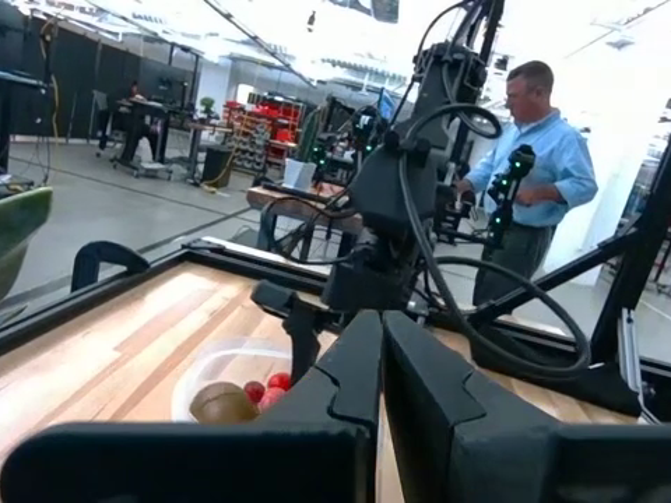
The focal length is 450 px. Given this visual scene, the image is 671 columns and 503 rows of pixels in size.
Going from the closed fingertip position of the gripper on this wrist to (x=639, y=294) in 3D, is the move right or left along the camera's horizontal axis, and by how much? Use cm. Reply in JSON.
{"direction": "right", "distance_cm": 46.2}

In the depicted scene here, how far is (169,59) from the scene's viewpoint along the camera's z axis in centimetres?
503.9

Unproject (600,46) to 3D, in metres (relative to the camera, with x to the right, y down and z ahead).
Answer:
(2.491, -1.926, 4.167)

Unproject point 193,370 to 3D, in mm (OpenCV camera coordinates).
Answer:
(-141, 119, 454)

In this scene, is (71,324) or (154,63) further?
(154,63)

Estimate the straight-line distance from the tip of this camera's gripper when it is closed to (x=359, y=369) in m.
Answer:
0.037

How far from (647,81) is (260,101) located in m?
3.704

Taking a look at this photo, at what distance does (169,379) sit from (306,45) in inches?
196.71

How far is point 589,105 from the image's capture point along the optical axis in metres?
4.206

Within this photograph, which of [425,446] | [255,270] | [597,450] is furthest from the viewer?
[255,270]

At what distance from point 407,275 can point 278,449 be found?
1.190ft

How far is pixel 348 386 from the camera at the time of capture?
68 mm

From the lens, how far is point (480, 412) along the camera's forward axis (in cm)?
6.0

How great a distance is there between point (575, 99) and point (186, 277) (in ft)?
15.419

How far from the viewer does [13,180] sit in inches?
145.75

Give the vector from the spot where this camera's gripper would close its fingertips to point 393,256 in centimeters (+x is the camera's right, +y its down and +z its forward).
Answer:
(3.6, -1.6, 27.3)

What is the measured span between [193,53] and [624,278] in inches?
204.99

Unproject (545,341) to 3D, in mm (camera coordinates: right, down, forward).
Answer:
(344, 147, 727)

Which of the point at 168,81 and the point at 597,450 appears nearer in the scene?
the point at 597,450

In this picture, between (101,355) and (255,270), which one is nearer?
(101,355)

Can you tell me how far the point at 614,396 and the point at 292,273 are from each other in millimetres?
523

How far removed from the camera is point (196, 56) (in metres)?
4.977

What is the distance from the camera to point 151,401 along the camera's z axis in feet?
1.293

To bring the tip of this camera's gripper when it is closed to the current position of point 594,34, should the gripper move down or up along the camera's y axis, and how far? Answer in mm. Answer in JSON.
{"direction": "up", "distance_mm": 2059}

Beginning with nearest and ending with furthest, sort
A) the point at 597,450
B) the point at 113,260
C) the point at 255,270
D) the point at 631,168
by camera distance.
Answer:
the point at 597,450 → the point at 113,260 → the point at 255,270 → the point at 631,168

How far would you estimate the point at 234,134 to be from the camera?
5032mm

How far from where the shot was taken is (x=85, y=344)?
455mm
